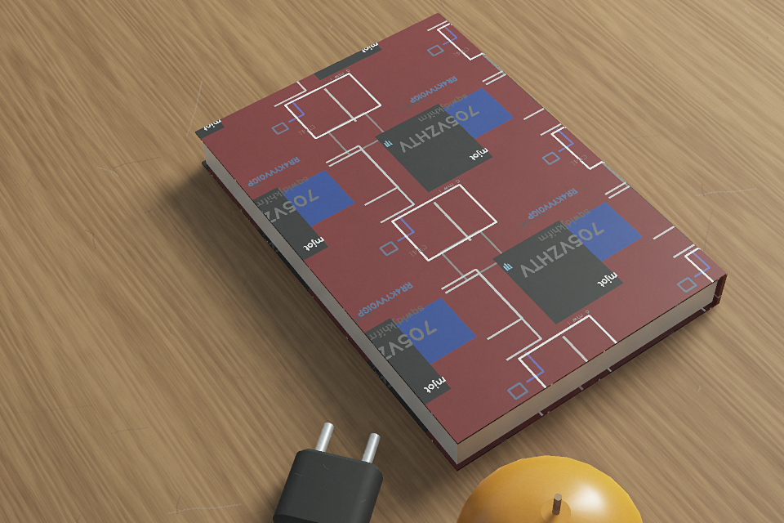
is pixel (704, 69) behind the plug located at (330, 485) depth-wise -> Yes.
If I'm looking through this camera, how far away is the book located at (457, 234)? -> The camera is separated from the book located at (457, 234) by 0.550 metres.
Seen from the camera, which is farther off, pixel (173, 496) or pixel (121, 43)? -> Of pixel (173, 496) and pixel (121, 43), the one farther from the camera is pixel (121, 43).
Are the camera and pixel (706, 272) less than 0.31 metres apart? -> No.
Please report the distance between the lens and pixel (444, 310). -> The estimated depth of pixel (444, 310) from the camera is 0.525 metres.
the depth at pixel (553, 333)? -> In camera coordinates, pixel (553, 333) has a depth of 0.516 metres.
depth from camera for pixel (558, 274) -> The distance from the camera to pixel (558, 274) comes out to 0.535 metres.
